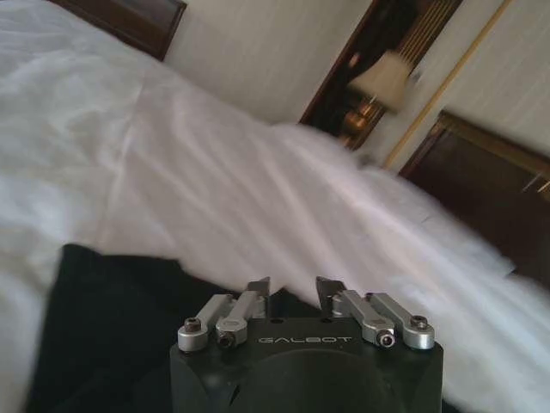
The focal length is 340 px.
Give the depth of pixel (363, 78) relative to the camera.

2.42 m

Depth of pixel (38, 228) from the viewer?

0.34 m

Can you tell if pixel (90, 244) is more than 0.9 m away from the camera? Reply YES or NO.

NO

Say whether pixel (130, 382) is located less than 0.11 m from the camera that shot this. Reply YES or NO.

NO

